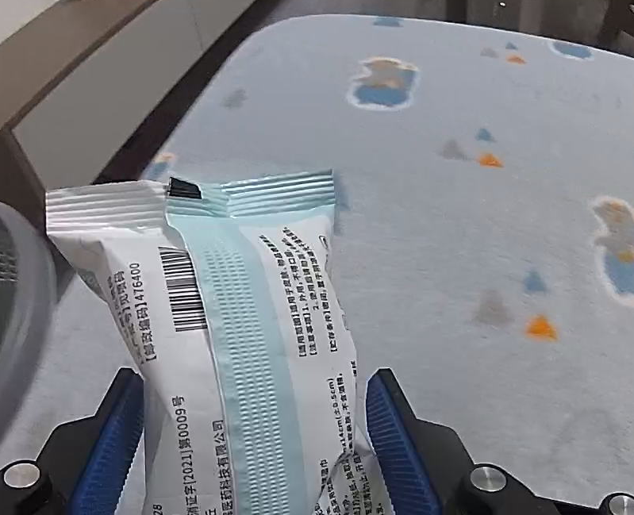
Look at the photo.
Query: Would you say the pale blue blanket seen at (x=569, y=172) sits under 31 inches away from the camera?
Result: yep
Query: Which has more distance from the camera: the surface at (x=294, y=451) or the surface at (x=485, y=291)?
Result: That's the surface at (x=485, y=291).
Query: Say the depth of the surface at (x=43, y=398). A rough figure will do.
Result: Approximately 9 inches.
Query: How far away from the viewer does the surface at (x=489, y=280) sit? A rough figure will do.
Result: That's 10 inches.
Query: How far do you reckon the pale blue blanket seen at (x=569, y=172) is from the surface at (x=489, y=280)? A rough figure will do.
Result: My estimate is 5 inches.
Query: For this image, is the camera closer to the surface at (x=270, y=149) or not, when compared with the surface at (x=418, y=356)?
Result: nope
